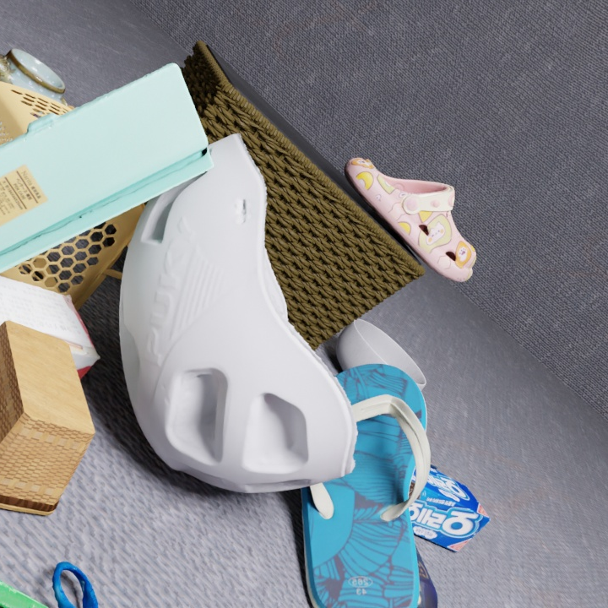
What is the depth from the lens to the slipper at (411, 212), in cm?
88.7
